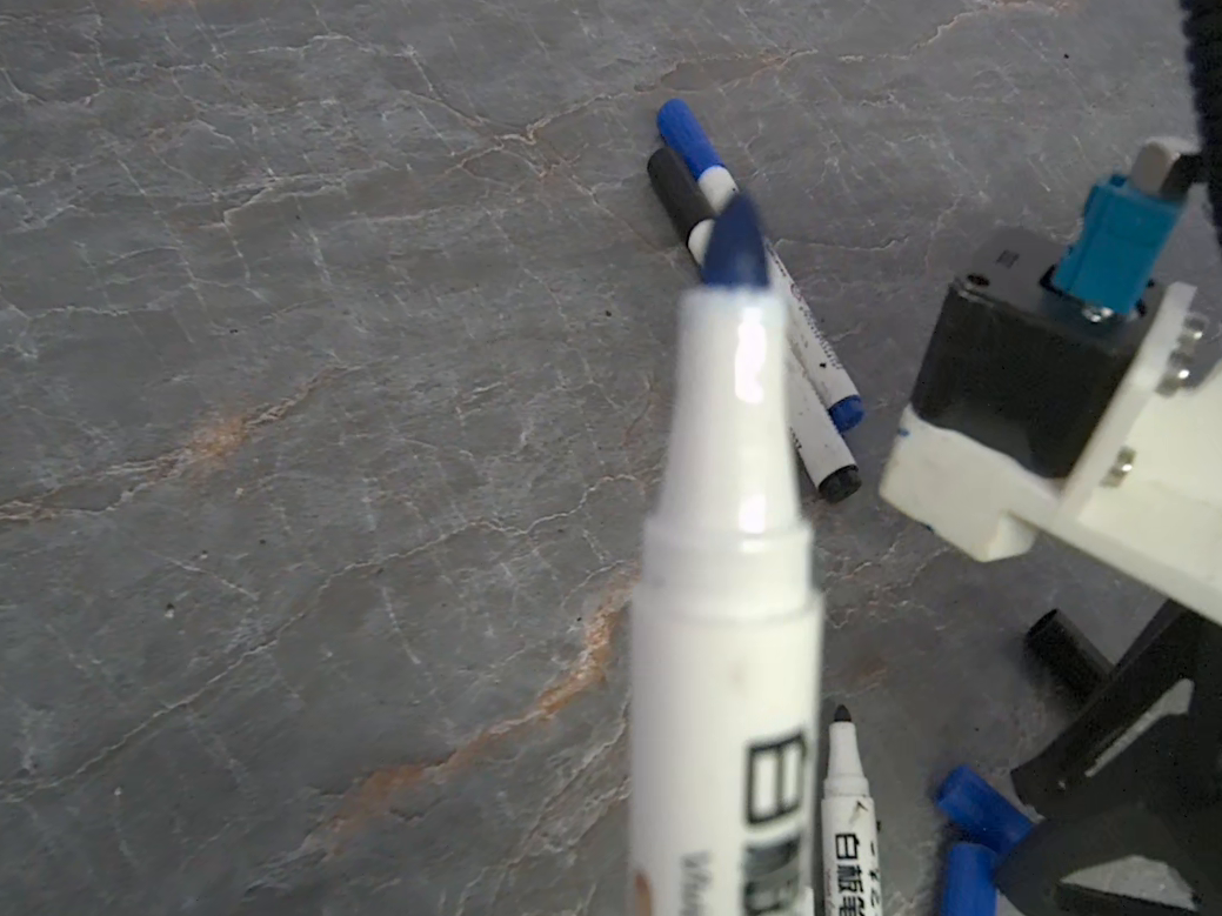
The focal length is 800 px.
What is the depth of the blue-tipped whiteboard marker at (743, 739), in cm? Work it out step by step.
Actual size ≈ 1.3 cm
Endpoints: (630, 738), (815, 741)
Apparent size = √((815 − 630)² + (741 − 738)²) = 185 px
Depth = focal length × actual size ÷ apparent size = 800 × 1.3 ÷ 185 = 5.6 cm
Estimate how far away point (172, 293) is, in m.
0.226
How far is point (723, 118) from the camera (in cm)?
31.9
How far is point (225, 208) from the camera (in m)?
0.242
